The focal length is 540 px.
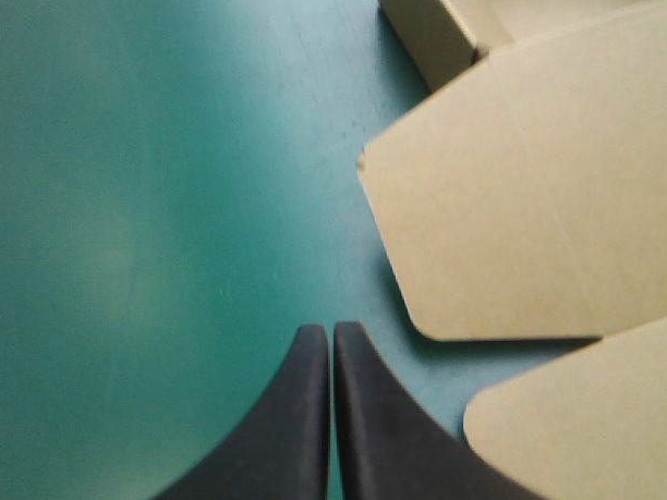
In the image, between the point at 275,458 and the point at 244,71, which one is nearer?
the point at 275,458

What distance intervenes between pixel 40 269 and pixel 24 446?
117mm

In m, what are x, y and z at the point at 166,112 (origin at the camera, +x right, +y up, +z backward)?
(-0.137, 0.113, -0.435)

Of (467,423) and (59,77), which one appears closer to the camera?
(467,423)

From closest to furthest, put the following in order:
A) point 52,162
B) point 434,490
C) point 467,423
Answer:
1. point 434,490
2. point 467,423
3. point 52,162

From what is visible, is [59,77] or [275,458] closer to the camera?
[275,458]

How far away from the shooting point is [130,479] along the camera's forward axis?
320mm

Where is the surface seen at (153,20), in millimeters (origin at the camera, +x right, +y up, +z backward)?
(-164, 210, -483)

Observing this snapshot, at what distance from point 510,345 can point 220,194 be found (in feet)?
0.735

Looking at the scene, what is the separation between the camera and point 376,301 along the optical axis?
1.158 ft

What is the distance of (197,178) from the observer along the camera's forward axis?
15.94 inches

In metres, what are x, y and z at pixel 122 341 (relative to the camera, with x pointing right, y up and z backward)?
(-0.138, -0.060, -0.355)

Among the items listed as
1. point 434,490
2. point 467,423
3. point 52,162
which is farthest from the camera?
point 52,162

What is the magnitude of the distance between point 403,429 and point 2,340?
0.366m

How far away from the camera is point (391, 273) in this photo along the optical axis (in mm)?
360

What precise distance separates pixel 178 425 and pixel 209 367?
0.037m

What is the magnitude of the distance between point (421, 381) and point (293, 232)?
0.131m

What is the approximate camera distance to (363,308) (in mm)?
351

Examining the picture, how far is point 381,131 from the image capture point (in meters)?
0.411

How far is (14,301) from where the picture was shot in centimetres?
37.3

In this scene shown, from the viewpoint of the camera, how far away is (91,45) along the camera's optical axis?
475 millimetres

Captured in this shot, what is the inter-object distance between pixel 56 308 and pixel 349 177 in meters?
0.222

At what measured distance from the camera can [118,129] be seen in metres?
0.432
